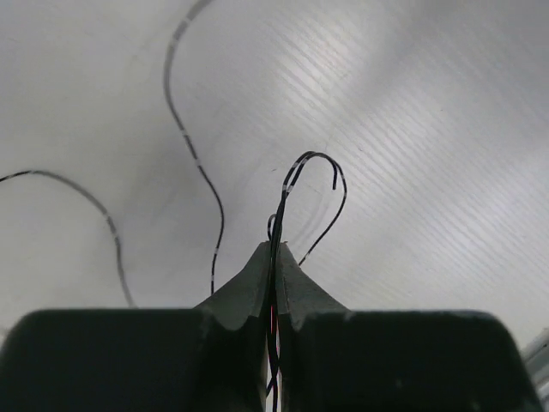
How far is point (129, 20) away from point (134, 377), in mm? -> 186 mm
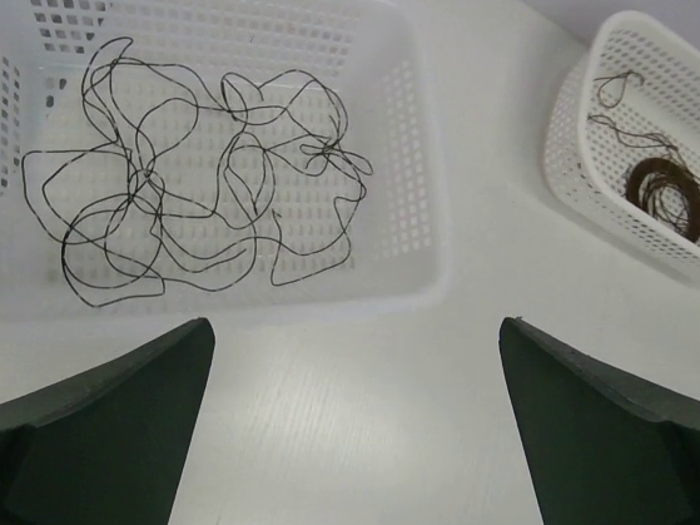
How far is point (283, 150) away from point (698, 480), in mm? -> 433 mm
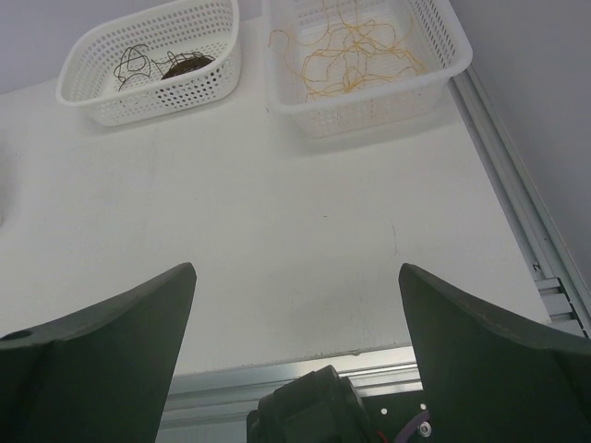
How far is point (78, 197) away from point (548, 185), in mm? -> 728 mm
